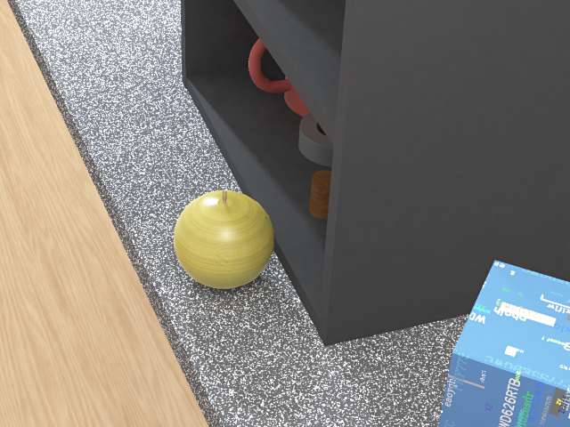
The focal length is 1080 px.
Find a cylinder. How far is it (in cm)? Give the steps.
Position in the image: (320, 194)
Edges: (318, 217), (321, 171)
Apparent span = sqrt((321 - 318)^2 + (217 - 171)^2) = 46 px
Physical span ≈ 3.4 cm
Depth = focal length * physical span / apparent span = 1080 * 3.4 / 46 = 79.8 cm
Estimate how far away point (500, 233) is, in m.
0.711
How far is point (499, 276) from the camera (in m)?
0.487
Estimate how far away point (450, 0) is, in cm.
58.6
